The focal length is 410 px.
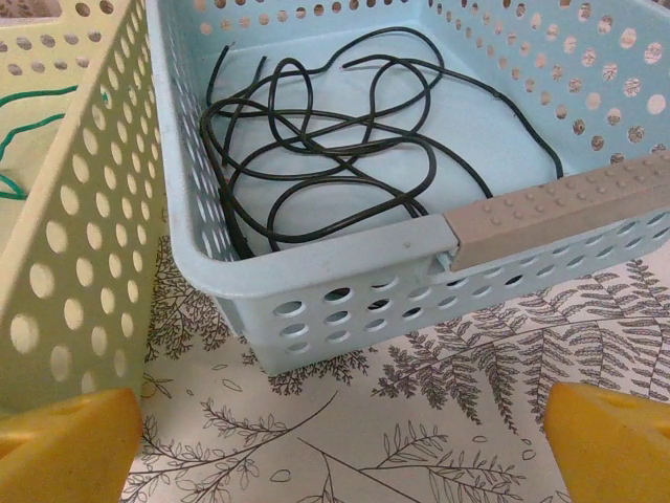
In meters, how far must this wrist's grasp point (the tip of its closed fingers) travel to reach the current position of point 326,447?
0.063

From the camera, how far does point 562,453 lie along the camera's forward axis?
8.8 centimetres

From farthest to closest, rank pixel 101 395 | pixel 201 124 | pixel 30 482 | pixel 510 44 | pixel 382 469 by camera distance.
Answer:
pixel 510 44 → pixel 201 124 → pixel 382 469 → pixel 101 395 → pixel 30 482

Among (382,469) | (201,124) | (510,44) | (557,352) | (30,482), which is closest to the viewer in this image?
(30,482)

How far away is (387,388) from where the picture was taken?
158 mm

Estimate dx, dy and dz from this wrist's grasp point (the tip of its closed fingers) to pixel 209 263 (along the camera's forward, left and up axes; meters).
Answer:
(0.000, 0.030, 0.033)

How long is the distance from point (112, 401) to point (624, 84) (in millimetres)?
237

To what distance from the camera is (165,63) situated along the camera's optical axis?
152mm

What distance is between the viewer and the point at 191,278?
0.091 metres

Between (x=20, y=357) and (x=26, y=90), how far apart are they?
28.5 cm

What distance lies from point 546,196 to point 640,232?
0.091m

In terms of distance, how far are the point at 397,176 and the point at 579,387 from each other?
16.2 cm

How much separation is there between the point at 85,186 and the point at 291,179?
0.116m

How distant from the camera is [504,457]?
14.2 centimetres

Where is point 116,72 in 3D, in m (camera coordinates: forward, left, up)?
(0.159, 0.087, 0.070)

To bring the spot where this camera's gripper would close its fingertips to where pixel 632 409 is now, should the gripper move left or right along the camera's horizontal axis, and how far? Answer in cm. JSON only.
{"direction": "right", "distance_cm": 5.4}

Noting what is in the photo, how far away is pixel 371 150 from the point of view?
23.6cm

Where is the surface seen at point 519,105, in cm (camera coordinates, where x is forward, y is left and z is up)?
(25.8, -11.5, 9.2)

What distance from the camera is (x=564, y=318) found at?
0.175m

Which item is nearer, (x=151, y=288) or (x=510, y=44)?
(x=151, y=288)

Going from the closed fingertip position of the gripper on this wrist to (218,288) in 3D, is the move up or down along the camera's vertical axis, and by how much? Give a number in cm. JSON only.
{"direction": "up", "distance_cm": 2.7}

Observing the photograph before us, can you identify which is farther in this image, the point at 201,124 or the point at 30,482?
the point at 201,124

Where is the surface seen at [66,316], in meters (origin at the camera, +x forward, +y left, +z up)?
(0.108, 0.073, -0.018)

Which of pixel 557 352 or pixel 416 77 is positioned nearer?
pixel 557 352

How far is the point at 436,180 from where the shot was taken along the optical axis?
226mm

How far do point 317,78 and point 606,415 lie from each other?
11.01 inches

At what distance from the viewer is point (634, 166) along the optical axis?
0.363 ft
